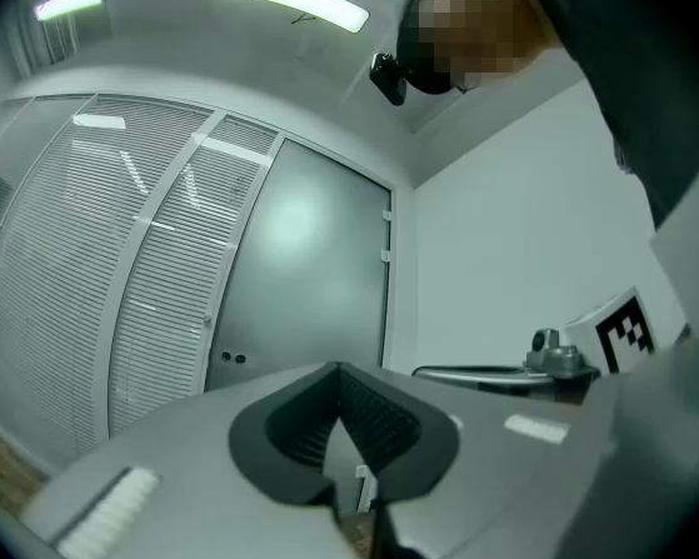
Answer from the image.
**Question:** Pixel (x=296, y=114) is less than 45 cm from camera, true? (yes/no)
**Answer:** No.

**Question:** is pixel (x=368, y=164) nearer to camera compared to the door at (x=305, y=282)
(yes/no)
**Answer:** No.

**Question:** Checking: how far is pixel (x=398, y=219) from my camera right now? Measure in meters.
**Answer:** 1.363

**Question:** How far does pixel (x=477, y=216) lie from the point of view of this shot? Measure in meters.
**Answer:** 0.980

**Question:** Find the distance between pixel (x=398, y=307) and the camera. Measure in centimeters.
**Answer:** 114.9

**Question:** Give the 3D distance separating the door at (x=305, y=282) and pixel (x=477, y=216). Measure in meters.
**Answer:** 1.054

